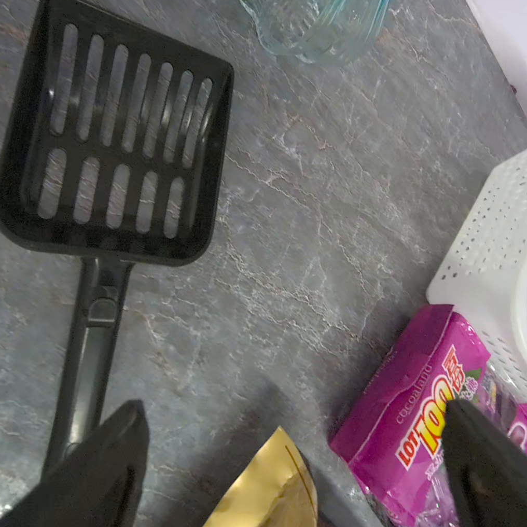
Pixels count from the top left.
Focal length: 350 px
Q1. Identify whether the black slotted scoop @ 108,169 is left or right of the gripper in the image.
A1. left

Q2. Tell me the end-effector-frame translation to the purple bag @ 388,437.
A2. right: 3 inches, down: 5 inches, forward: 3 inches

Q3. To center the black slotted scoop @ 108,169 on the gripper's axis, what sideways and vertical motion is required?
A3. left: 4 inches, up: 1 inch

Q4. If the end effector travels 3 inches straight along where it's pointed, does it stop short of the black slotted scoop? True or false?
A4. true

